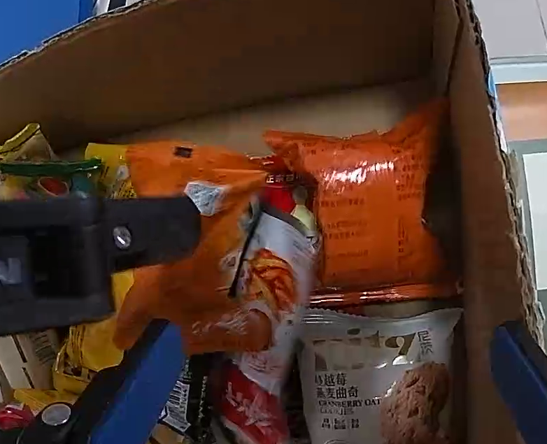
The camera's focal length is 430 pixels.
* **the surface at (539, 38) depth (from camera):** 83.0 centimetres
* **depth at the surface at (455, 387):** 18.3 centimetres
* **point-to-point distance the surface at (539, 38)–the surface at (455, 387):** 100.0 centimetres
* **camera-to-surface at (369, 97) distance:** 22.1 centimetres
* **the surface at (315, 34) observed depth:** 17.1 centimetres
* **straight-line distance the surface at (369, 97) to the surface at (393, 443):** 17.6 centimetres
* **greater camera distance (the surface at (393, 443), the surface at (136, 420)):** The surface at (393, 443)
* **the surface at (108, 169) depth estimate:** 24.6 centimetres
